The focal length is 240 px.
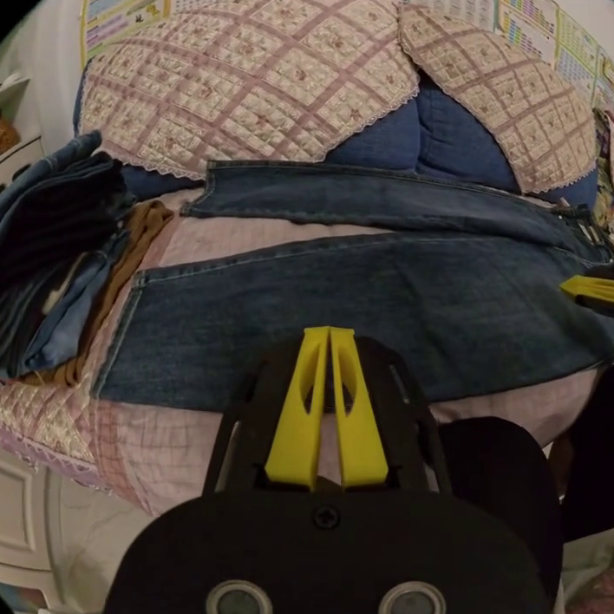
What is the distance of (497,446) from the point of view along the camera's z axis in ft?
0.65

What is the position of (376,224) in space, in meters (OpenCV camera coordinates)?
(0.185, -0.227, 0.624)

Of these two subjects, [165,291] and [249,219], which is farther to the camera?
[249,219]

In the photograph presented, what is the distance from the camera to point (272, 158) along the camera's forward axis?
0.81 metres

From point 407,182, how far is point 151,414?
104.1cm

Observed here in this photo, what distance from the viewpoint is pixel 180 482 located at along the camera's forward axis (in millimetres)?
259

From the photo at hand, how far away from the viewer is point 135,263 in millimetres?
582

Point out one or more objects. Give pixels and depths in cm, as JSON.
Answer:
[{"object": "sofa seat", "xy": [188, 435], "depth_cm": 30.3}, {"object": "blue jeans", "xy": [362, 305], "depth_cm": 44.1}]

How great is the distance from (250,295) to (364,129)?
0.78 m

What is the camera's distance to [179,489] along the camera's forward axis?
0.25 meters

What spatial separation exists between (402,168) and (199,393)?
3.583ft

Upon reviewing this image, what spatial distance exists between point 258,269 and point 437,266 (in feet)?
1.31

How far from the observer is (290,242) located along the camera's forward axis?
57.6cm

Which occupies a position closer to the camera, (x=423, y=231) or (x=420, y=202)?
(x=423, y=231)

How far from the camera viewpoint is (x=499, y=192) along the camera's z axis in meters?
0.87

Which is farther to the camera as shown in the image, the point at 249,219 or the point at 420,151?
the point at 420,151

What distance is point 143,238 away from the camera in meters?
0.65

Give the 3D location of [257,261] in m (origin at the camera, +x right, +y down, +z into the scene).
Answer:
(-0.112, -0.102, 0.537)
